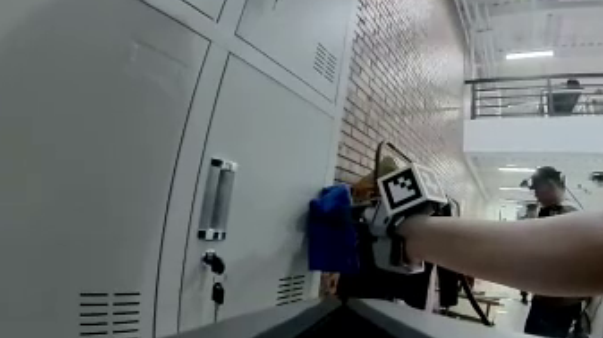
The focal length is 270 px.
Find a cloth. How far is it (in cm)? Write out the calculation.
Position in the image: (330, 226)
Opposite edges: (328, 187), (335, 272)
Size in pixels = sqrt((335 - 328)^2 + (272 - 187)^2) = 85 px
Real size ≈ 15.8 cm
Depth = focal length * real size / size in pixels = 270 * 15.8 / 85 = 50.2 cm
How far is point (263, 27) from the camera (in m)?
0.39
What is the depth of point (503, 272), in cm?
30.9
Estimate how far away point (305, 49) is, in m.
0.47
